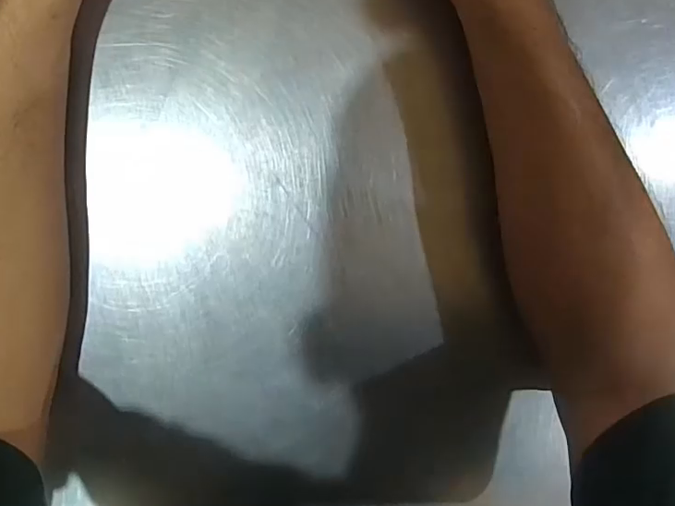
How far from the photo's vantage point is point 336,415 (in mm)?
324

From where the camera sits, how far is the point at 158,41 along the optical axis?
257 millimetres

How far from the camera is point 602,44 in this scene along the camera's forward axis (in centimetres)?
29.5

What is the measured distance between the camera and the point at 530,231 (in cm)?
27.1

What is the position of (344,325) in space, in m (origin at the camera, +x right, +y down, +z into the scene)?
(0.004, 0.040, 0.313)

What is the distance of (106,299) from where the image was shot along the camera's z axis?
28.8 cm

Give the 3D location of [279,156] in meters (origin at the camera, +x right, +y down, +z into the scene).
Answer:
(-0.029, -0.048, 0.282)

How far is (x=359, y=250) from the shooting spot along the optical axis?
0.303m

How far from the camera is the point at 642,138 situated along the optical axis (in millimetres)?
311

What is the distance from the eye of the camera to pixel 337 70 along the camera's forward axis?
0.276 m

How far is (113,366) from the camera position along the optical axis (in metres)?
0.295

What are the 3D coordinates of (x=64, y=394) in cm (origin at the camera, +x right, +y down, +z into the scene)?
(-15.4, 8.6, 29.5)
